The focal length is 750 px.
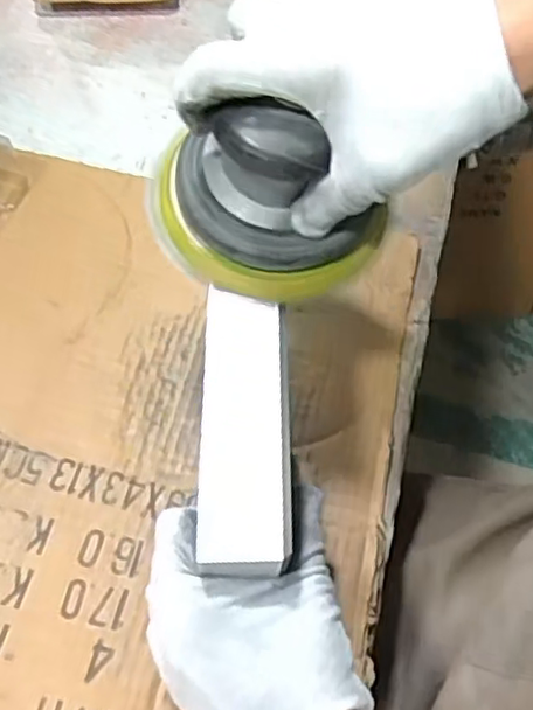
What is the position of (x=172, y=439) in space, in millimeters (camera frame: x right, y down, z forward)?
(-56, 50, 461)

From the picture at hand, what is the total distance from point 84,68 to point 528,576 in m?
0.522

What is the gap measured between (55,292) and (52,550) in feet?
0.555

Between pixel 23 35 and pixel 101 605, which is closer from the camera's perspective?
pixel 101 605

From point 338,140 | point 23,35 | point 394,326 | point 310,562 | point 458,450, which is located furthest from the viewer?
point 458,450

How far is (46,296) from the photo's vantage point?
0.501m

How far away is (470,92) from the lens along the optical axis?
26.2cm

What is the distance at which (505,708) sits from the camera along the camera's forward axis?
0.366 m

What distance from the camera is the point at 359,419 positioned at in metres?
0.474

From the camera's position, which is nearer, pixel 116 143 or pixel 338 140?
pixel 338 140

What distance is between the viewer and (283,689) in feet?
0.965

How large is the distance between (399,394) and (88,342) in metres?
0.202

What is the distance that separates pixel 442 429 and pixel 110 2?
0.849 m

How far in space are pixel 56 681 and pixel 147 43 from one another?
517 mm

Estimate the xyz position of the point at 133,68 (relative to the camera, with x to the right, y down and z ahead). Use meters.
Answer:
(-0.116, -0.251, 0.640)

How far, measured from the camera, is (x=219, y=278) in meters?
0.352

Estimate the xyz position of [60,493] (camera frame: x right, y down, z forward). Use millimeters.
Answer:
(-116, 77, 439)

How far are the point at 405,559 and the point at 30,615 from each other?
0.232 m

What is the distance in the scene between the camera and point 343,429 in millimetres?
469

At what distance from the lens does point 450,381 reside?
1.290 m

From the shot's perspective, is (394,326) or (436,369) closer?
(394,326)

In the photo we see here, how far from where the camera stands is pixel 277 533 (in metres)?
0.303

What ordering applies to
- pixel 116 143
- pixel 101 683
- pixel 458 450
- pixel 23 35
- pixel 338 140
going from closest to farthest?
pixel 338 140 < pixel 101 683 < pixel 116 143 < pixel 23 35 < pixel 458 450
